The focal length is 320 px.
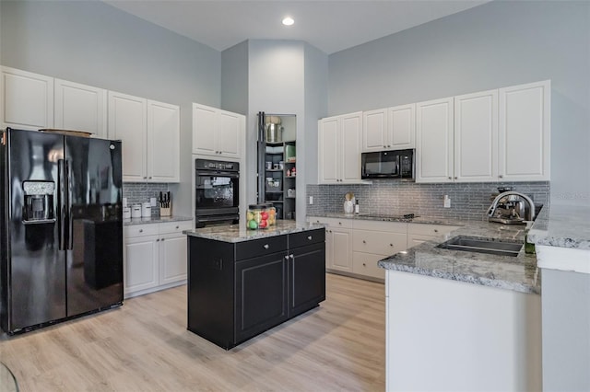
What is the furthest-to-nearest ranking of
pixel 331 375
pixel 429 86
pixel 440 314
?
pixel 429 86 > pixel 331 375 > pixel 440 314

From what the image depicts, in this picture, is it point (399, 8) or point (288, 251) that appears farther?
point (399, 8)

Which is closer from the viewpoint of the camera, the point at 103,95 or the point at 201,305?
the point at 201,305

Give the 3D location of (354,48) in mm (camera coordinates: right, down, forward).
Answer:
(946, -2353, 5137)

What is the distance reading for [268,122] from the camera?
5020 millimetres

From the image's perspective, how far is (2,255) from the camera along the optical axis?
2.78 metres

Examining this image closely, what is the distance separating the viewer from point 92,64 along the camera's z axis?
12.7 ft

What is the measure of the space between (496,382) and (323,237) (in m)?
2.11

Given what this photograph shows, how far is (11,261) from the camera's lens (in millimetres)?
2631

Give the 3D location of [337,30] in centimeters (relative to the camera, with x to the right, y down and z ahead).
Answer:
(62, -238, 464)

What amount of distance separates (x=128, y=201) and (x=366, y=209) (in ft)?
11.0

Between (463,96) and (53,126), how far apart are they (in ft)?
14.6

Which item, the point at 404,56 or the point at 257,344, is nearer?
the point at 257,344

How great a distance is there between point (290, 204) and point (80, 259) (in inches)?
115

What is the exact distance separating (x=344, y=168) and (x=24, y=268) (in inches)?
150

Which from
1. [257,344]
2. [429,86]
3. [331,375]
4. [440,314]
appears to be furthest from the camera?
[429,86]

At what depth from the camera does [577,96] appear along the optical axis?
3367mm

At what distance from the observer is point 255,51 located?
4891 millimetres

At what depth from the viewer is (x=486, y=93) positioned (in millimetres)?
3625

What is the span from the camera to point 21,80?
9.91ft

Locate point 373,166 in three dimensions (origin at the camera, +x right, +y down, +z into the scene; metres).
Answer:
(1.08, -0.41, 4.42)

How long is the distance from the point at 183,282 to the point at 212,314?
1828mm

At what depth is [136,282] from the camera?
3648 mm
